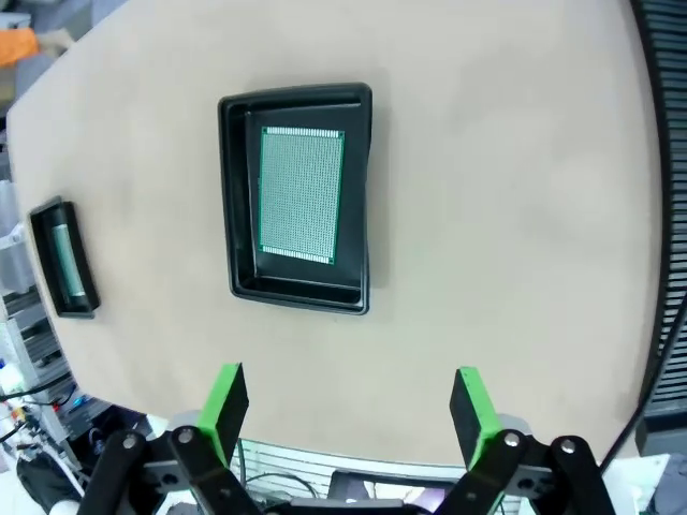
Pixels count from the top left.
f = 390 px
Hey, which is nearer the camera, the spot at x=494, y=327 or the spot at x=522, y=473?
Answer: spot at x=522, y=473
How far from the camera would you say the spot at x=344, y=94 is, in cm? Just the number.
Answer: 27.9
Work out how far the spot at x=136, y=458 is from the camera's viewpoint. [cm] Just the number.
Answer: 9.0
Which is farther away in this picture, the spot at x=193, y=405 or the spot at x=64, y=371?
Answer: spot at x=64, y=371
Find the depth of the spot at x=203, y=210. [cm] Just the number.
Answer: 38.7
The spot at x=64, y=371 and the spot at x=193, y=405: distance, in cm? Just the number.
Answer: 136.0
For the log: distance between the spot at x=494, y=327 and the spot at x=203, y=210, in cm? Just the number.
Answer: 31.1
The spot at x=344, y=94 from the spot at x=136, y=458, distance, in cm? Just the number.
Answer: 27.5
